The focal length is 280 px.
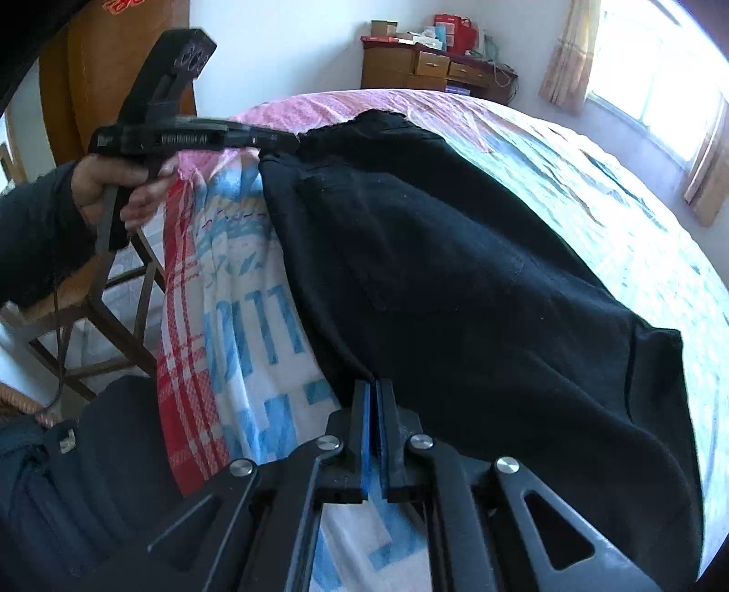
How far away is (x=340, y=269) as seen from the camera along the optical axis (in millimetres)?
148

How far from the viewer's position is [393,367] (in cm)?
12.6

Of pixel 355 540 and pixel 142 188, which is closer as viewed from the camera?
pixel 355 540

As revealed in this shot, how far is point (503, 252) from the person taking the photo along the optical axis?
0.14m

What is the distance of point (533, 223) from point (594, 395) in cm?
12.4

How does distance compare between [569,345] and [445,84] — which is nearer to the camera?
[569,345]

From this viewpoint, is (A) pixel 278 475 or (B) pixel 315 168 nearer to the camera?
(A) pixel 278 475

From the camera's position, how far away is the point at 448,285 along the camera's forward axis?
131 mm

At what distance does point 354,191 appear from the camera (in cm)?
16.3

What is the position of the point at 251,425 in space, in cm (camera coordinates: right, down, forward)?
(-5.3, 5.1, 11.3)

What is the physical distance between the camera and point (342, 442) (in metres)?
0.08

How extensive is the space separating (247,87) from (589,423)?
2.12 m

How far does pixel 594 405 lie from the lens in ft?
0.32

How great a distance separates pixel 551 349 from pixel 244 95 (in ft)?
6.82

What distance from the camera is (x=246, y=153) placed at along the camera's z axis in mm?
247

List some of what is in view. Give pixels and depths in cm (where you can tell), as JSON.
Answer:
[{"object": "wooden chair", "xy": [91, 292]}, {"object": "patterned blanket", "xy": [237, 296], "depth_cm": 15.2}]

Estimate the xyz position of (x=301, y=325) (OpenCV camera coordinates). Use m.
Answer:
(-0.035, 0.007, 0.144)

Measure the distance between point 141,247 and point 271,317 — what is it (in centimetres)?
75.5
